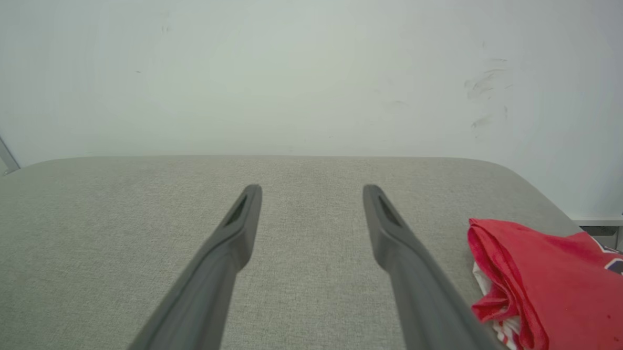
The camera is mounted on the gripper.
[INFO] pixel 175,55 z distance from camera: 61.2 cm.
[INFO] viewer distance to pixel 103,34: 60.4 cm.
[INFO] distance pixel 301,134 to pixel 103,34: 54.7 cm.
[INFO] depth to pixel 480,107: 60.3 cm.
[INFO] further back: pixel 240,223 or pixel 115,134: Pixel 115,134.
